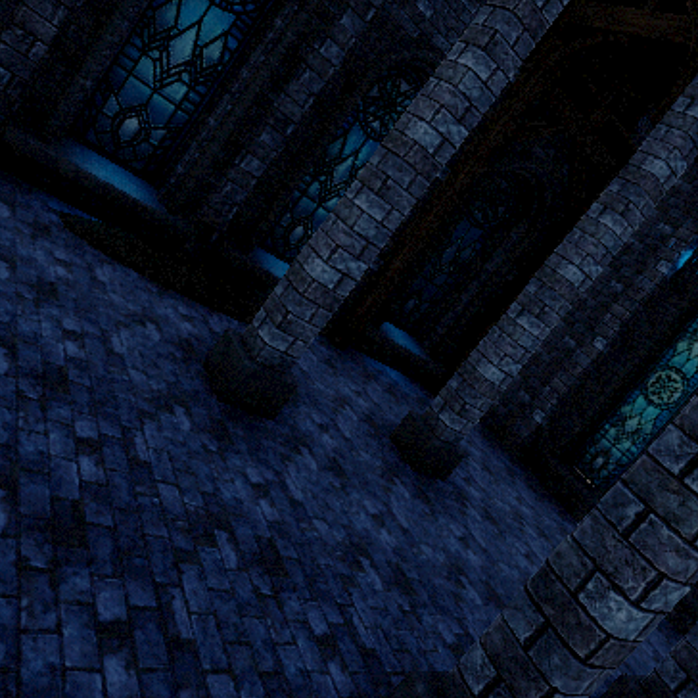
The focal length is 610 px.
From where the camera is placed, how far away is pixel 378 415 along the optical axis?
9.23 metres

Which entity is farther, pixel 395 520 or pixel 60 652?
pixel 395 520

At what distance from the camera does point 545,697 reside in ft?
10.4

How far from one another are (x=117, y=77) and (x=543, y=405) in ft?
31.5

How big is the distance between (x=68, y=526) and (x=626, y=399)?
10833mm

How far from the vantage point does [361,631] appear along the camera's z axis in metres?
4.57

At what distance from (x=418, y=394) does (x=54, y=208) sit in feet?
23.2

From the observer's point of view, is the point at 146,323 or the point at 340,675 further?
the point at 146,323

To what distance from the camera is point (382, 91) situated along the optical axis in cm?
958

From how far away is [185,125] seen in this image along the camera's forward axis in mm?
8716

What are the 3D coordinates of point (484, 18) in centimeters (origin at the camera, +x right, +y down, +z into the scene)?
(128, -312, 556)

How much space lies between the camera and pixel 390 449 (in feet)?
27.1

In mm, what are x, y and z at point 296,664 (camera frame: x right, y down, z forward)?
(-307, 1932, 3895)

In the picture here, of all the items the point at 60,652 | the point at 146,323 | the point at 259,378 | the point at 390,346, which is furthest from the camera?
the point at 390,346

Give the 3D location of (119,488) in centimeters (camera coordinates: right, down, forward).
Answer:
(-150, 91, 424)

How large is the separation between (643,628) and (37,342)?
4.70 metres

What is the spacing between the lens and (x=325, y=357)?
998 cm

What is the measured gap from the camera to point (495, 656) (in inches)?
134

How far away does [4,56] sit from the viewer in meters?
7.13

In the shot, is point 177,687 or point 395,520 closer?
point 177,687

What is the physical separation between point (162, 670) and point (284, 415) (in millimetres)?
3836

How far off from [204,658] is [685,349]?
10.8 m

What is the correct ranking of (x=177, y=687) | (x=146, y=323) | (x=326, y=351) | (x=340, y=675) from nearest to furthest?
(x=177, y=687) < (x=340, y=675) < (x=146, y=323) < (x=326, y=351)
